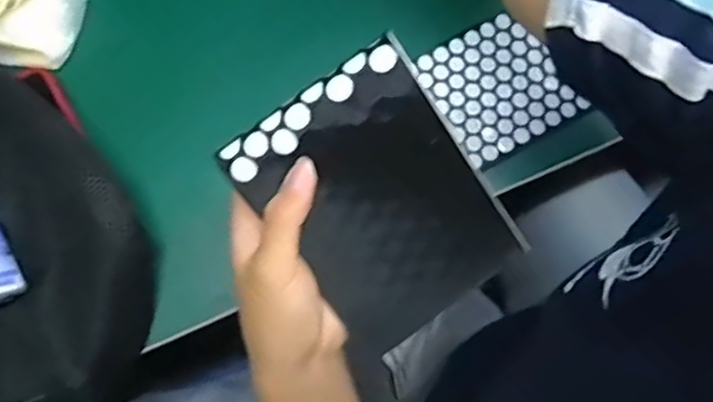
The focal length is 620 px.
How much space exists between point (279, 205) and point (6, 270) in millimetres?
243

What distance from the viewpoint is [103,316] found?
0.41 metres

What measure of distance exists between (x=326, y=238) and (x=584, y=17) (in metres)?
0.16

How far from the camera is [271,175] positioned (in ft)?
0.96

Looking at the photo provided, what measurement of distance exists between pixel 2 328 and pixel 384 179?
303 mm

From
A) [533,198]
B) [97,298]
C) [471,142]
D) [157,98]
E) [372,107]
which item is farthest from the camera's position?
[533,198]

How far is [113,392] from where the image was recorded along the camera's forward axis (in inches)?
16.75

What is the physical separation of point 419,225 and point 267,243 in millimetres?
76

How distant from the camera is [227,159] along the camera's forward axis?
0.954 ft

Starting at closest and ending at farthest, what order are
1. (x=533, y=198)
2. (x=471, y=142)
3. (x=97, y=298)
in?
(x=97, y=298) → (x=471, y=142) → (x=533, y=198)

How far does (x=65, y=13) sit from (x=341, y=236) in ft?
0.97

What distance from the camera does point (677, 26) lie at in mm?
263

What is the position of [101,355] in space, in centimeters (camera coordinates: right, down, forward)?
(-16.9, 10.2, 41.1)

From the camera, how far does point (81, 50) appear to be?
0.48m

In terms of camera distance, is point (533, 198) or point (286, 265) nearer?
point (286, 265)

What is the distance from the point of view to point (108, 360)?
16.37 inches

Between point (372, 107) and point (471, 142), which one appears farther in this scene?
point (471, 142)

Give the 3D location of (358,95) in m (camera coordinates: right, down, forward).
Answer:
(0.001, -0.048, 0.280)

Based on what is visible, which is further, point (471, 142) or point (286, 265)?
point (471, 142)

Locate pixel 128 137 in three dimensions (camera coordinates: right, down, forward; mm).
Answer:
(-186, -52, 504)

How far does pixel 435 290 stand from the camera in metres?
0.32

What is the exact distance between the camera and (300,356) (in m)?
0.31

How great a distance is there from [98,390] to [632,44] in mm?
383
